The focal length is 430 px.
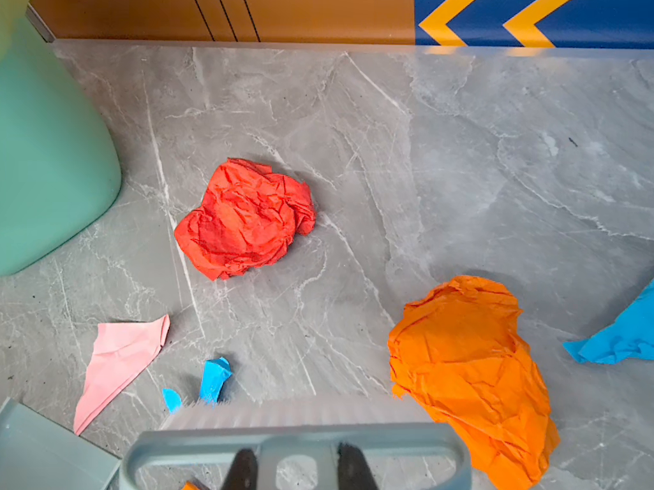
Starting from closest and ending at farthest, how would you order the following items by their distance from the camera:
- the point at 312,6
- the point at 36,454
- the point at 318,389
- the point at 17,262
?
1. the point at 318,389
2. the point at 36,454
3. the point at 17,262
4. the point at 312,6

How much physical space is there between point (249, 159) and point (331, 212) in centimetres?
11.1

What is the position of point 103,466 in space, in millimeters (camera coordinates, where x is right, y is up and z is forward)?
(-165, -152, 312)

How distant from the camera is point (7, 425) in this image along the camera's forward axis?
0.344m

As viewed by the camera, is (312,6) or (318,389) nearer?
(318,389)

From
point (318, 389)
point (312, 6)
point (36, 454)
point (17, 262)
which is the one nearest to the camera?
point (318, 389)

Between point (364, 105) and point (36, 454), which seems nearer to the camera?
point (36, 454)

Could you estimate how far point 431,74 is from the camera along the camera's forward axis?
0.426 m

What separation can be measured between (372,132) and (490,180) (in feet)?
0.378

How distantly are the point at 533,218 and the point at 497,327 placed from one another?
0.314ft

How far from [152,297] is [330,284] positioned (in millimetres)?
160

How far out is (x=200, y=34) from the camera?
1.865 ft

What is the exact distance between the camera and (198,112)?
0.477 meters

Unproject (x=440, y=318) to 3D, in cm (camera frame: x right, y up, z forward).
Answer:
(7.3, -4.4, 28.8)

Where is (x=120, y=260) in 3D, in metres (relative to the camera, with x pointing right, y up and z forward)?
(-0.200, -0.014, 0.400)

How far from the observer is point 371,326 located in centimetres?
32.0

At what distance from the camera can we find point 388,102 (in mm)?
421

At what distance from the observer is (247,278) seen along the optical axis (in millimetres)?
361

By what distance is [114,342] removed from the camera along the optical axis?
35.8 cm

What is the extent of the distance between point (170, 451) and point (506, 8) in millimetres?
459

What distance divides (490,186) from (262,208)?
0.189 metres

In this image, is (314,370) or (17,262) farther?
(17,262)

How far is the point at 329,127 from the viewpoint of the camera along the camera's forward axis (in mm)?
422
